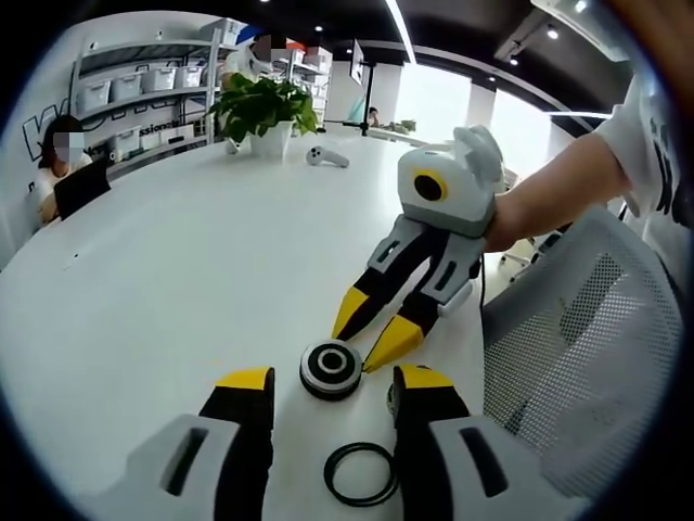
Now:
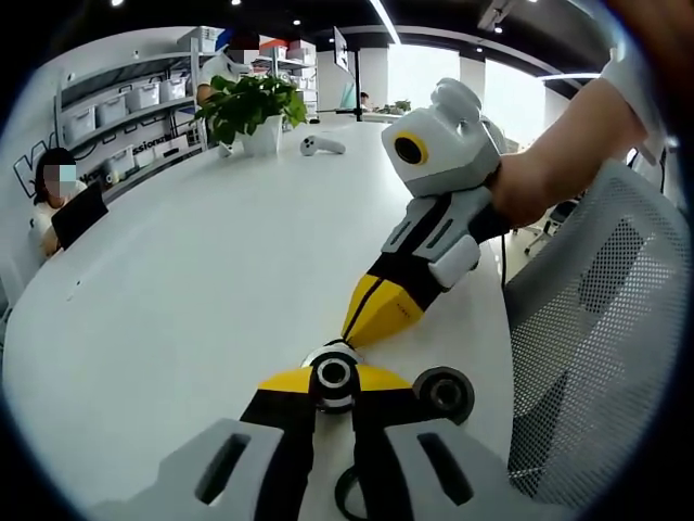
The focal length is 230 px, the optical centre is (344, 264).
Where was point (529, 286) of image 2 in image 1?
[504, 309]
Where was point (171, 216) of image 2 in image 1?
[176, 204]
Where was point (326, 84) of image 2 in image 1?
[338, 94]
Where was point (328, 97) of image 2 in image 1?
[336, 107]
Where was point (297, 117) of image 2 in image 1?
[308, 126]
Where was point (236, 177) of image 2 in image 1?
[242, 176]
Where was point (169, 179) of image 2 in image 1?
[175, 167]
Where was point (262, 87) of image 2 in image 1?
[279, 91]
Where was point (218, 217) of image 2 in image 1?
[223, 212]
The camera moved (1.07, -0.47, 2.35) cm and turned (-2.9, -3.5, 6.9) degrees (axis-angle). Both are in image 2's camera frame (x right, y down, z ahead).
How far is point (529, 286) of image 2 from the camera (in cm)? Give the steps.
Same point in image 1: (504, 309)
Lens distortion: too large to triangulate
Estimated depth ≈ 17.2 cm
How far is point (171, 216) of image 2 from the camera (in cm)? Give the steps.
Same point in image 1: (176, 204)
Lens distortion: too large to triangulate
Estimated depth ≈ 34.5 cm
